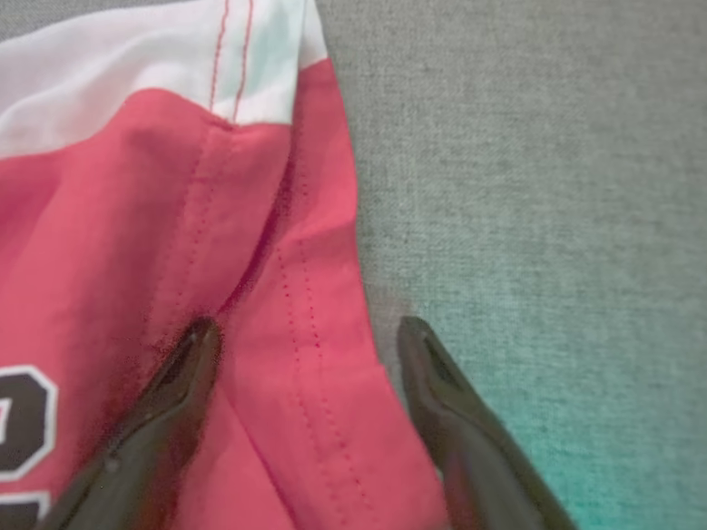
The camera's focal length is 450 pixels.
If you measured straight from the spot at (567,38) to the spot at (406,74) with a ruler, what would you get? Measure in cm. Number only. 3.9
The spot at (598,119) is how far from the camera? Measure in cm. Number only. 10.9
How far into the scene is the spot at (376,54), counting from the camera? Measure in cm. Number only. 11.7
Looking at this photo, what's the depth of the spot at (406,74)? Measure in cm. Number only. 11.5
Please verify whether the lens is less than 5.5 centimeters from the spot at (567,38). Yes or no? No
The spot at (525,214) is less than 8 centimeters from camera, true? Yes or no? No
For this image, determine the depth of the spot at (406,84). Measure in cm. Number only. 11.4
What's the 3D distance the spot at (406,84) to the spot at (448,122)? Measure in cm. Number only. 1.5
